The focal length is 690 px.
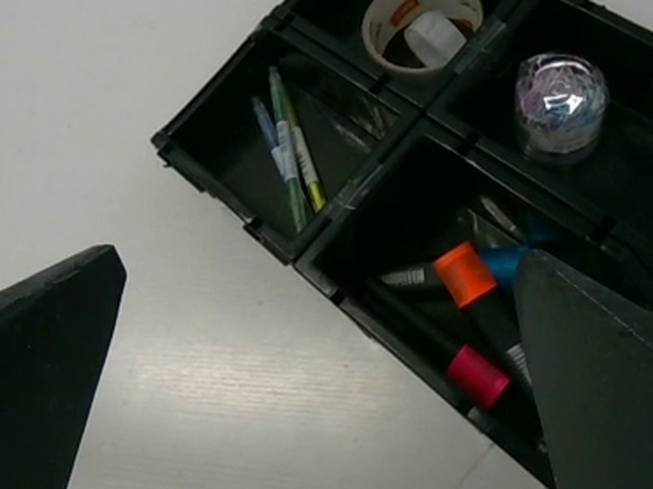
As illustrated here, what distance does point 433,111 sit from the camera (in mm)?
407

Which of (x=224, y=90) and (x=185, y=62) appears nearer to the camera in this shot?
(x=224, y=90)

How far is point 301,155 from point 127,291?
0.534 ft

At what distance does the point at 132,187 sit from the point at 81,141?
0.07 meters

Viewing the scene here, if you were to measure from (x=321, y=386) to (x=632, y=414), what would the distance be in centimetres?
37.3

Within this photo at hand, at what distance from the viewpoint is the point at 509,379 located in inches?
15.84

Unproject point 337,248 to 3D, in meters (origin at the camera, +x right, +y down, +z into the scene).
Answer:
(0.006, 0.002, 0.408)

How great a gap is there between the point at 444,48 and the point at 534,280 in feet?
1.16

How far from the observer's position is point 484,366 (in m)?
0.41

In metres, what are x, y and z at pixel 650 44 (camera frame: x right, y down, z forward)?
(0.189, -0.116, 0.387)

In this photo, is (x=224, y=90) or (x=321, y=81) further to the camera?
(x=224, y=90)

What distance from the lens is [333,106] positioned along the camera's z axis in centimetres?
50.9

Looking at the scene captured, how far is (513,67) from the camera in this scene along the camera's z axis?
44.1 cm

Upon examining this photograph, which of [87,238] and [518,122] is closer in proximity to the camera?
[518,122]

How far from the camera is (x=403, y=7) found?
0.50 metres

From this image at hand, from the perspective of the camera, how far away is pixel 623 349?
9.3cm

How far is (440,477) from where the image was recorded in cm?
41.9

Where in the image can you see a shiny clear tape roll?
(562,102)
